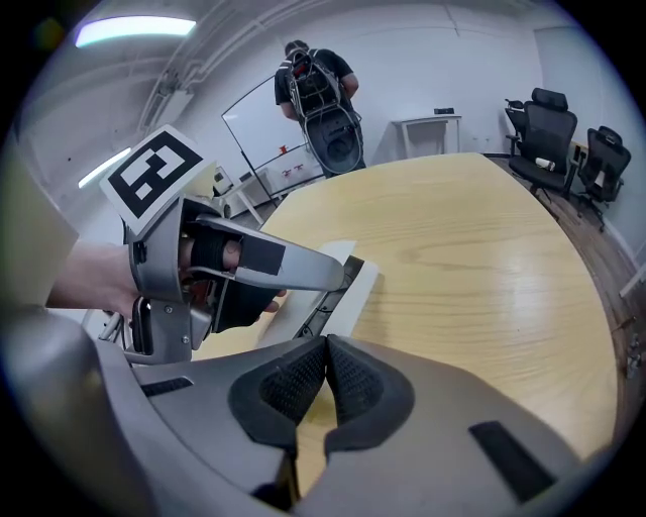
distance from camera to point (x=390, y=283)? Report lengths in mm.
156
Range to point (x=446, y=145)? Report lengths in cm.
178.8
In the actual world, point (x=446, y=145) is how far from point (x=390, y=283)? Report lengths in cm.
317.1
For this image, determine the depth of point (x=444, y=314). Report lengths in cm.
11.2
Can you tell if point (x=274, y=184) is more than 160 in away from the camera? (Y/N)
N
